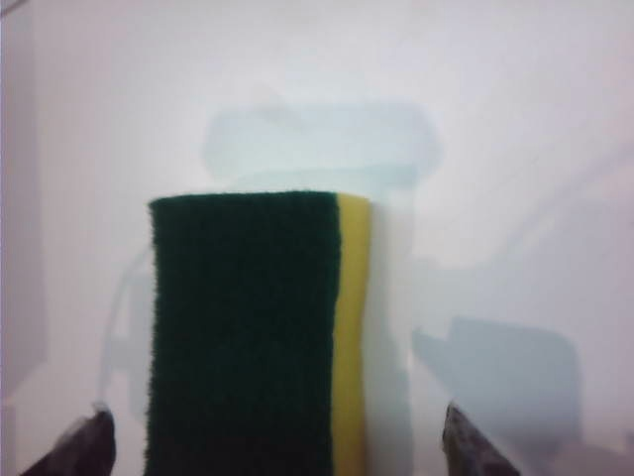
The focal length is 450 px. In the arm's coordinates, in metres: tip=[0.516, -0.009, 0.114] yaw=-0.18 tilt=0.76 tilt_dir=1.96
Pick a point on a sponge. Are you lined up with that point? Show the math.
Sponge: at (248, 332)
Where the gripper would land if lowered straight down: (387, 358)
Error right in the picture ≈ -0.036 m
Error up in the picture ≈ 0.010 m
Picture right, in the arm's axes = (cos(yaw), sin(yaw)) = (cos(-0.18), sin(-0.18)) = (0.984, -0.179)
Picture up, in the arm's axes = (-sin(yaw), cos(yaw)) = (0.179, 0.984)
Move = error right · picture right + error up · picture up = -0.036 · (0.984, -0.179) + 0.010 · (0.179, 0.984) = (-0.034, 0.016) m
New position = tip + move = (0.516, -0.009) + (-0.034, 0.016) = (0.482, 0.007) m
Distance to move = √((-0.034)² + 0.016²) = 0.038 m
Lined up (within 0.02 m)? 0.038 ≥ 0.02, so no
